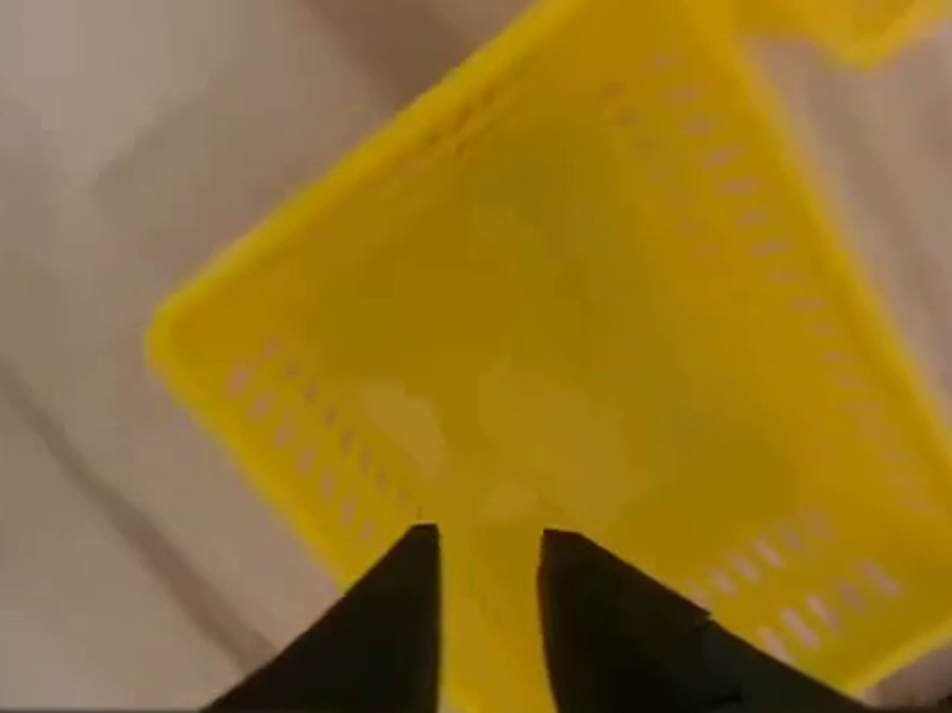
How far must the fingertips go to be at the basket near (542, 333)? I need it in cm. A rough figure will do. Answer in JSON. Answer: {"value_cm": 9}
